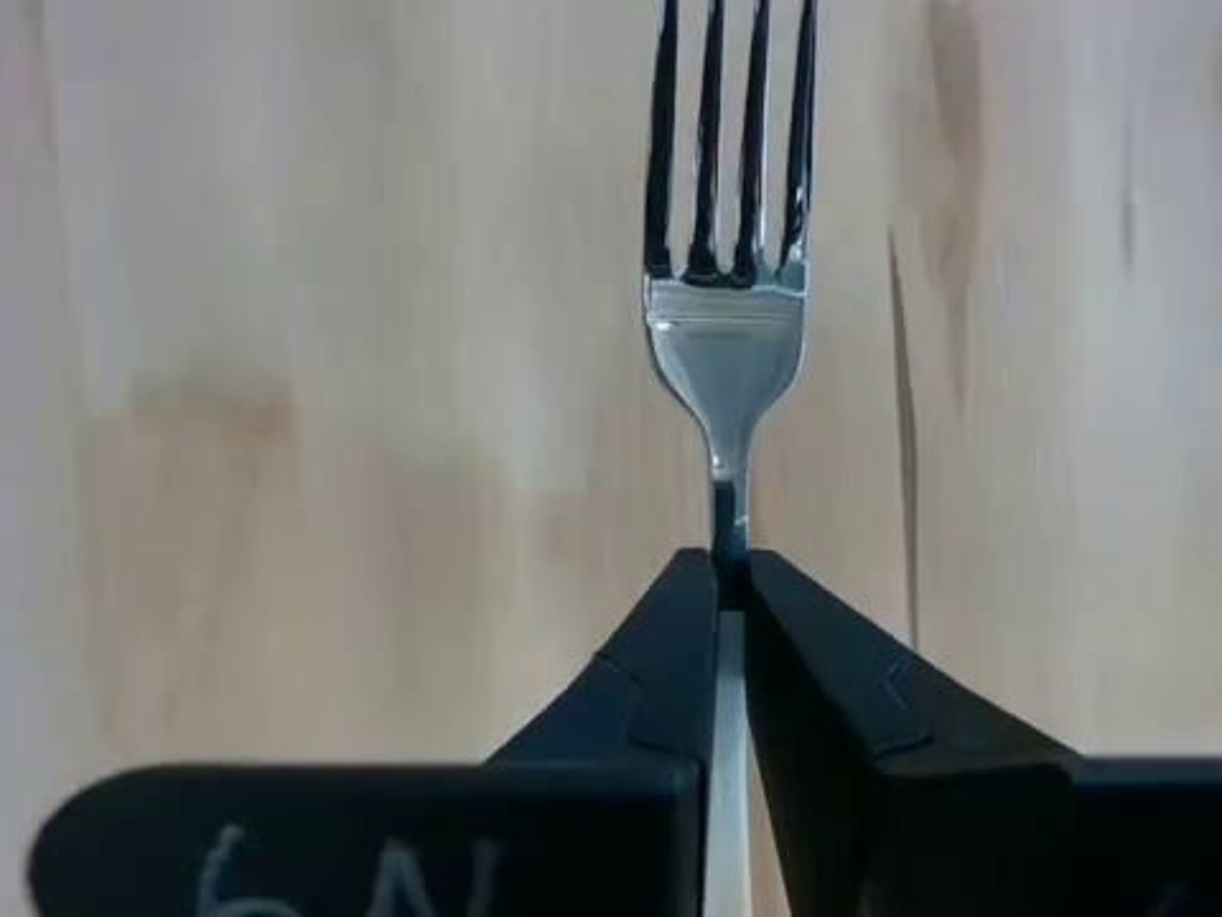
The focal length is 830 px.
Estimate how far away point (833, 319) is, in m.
0.181
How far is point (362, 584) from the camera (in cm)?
17.7
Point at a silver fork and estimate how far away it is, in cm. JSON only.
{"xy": [724, 309], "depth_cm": 10.4}
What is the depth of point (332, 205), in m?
0.173
